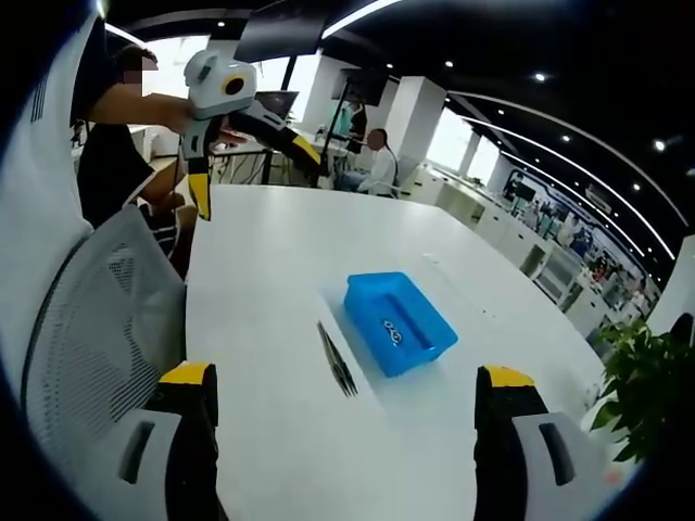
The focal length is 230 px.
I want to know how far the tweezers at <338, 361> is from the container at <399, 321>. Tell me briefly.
Straight line: 144 mm.
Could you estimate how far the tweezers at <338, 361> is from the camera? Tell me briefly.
290 mm.
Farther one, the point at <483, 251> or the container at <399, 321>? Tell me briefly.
I'd go with the point at <483, 251>.
